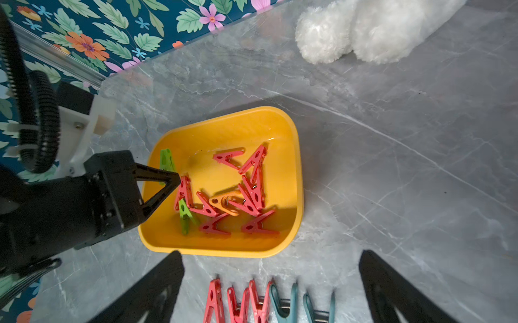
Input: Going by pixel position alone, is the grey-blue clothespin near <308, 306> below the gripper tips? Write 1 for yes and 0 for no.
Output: 1.
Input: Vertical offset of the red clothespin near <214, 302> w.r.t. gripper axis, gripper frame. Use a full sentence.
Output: In tool coordinates, the vertical delta from the gripper's pointing axis to the red clothespin near <214, 302> is 18.6 centimeters down.
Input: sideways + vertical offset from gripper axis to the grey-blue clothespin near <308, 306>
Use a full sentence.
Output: Pointing the fingers straight at the grey-blue clothespin near <308, 306> calls for a shift of 4.8 centimeters right and 14.9 centimeters down.
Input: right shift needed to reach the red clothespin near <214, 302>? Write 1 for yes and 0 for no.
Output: 0
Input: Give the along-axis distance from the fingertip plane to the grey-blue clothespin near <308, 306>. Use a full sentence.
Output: Measured along the approach axis, the fingertips are short of the grey-blue clothespin near <308, 306> by 5.3 centimeters.
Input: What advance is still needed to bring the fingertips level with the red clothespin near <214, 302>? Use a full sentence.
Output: Ignoring sideways offset, the red clothespin near <214, 302> is ahead of the fingertips along the gripper's pointing direction by 7.5 centimeters.
